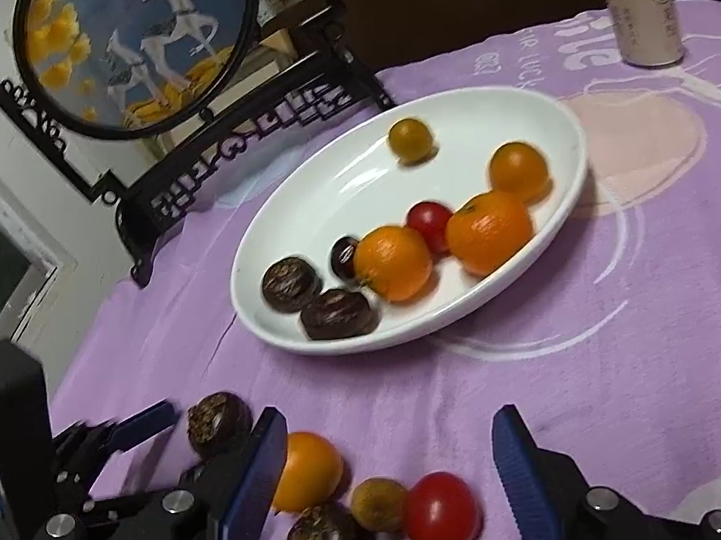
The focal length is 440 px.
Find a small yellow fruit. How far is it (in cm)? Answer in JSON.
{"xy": [314, 467], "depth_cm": 17.5}
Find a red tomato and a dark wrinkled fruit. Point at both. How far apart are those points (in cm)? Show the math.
Red tomato: at (440, 515), depth ≈ 14.2 cm
Dark wrinkled fruit: at (290, 285), depth ≈ 26.9 cm
Difference across the image ≈ 11.9 cm
Depth difference = 26.9 - 14.2 = 12.7 cm
Total distance = √(difference across the image² + depth difference²) = √(11.9² + 12.7²) = 17.4 cm
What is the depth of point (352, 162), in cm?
36.7
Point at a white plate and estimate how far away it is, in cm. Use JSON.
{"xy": [353, 189], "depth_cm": 35.6}
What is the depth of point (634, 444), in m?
0.144
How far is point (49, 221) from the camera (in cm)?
102.9
